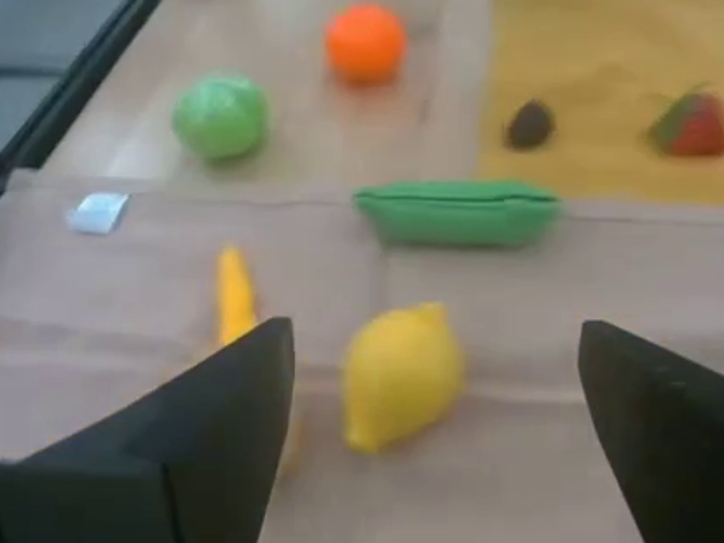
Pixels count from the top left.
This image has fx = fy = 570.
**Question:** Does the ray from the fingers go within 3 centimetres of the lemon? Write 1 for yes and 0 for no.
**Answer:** 0

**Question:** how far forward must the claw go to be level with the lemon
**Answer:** 8 centimetres.

